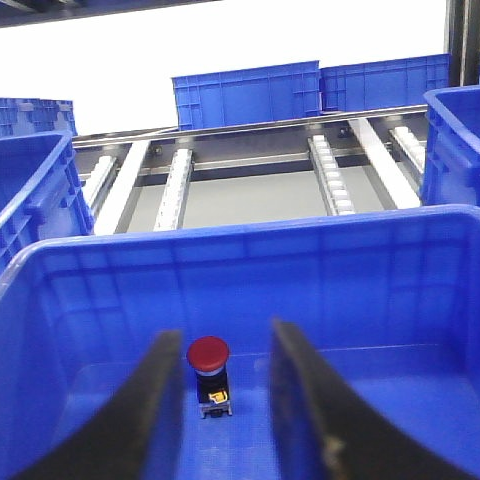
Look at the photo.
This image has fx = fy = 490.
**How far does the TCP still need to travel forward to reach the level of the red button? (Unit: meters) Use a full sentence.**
The gripper's remaining advance to be level with the red button is 0.280 metres.

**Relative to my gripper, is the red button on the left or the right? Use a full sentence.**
For alignment with the red button, the direction of travel is left.

